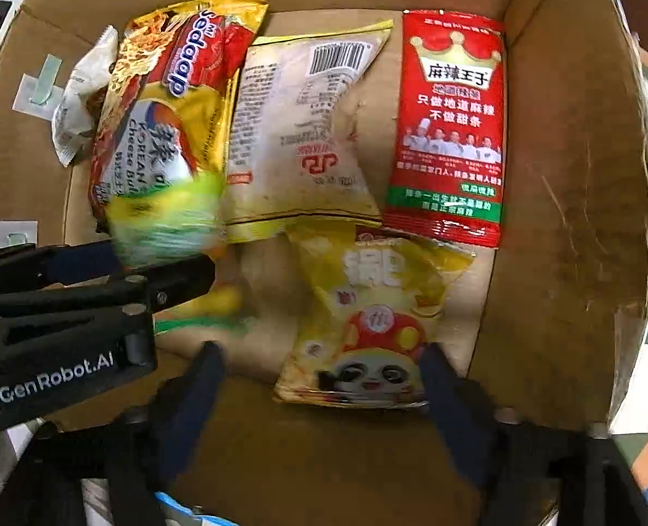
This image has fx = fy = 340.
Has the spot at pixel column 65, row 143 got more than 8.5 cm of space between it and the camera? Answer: Yes
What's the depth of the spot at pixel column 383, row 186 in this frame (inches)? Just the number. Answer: 6.5
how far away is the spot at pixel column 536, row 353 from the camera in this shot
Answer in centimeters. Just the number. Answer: 10.8
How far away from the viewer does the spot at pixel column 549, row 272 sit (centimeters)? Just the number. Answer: 10.8
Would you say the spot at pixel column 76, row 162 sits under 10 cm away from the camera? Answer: No
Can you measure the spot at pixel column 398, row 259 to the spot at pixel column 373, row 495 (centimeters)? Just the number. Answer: 9.9
